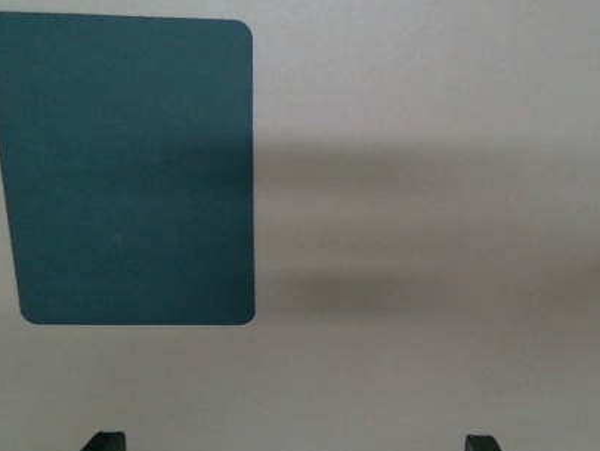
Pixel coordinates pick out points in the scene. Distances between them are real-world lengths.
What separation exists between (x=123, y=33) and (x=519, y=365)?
368mm

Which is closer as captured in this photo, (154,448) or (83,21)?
(83,21)

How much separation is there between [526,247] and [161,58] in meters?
0.282

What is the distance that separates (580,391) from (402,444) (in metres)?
0.148

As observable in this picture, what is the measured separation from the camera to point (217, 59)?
36.7 centimetres

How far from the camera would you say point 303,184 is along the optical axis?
390 mm

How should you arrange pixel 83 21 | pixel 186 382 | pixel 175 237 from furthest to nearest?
1. pixel 186 382
2. pixel 175 237
3. pixel 83 21

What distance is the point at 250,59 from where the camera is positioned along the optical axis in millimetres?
367

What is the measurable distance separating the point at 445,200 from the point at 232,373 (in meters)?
0.201

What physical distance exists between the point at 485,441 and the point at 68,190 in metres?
0.329

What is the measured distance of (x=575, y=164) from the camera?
389 millimetres

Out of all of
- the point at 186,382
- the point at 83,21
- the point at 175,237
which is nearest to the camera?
the point at 83,21

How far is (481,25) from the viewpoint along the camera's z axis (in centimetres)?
36.3

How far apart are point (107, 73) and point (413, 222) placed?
22.4 cm

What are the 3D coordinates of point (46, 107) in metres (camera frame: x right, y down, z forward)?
(-0.160, -0.075, 0.373)

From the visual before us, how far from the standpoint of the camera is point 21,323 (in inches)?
16.31

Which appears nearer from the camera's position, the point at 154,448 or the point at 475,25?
the point at 475,25

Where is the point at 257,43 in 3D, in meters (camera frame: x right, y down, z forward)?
(-0.026, -0.115, 0.364)

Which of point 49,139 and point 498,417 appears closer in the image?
point 49,139

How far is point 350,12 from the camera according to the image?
1.180 feet

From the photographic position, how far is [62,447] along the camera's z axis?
0.444 metres

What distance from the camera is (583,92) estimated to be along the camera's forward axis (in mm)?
375

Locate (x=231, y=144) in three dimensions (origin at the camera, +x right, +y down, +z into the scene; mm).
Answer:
(-45, -54, 382)
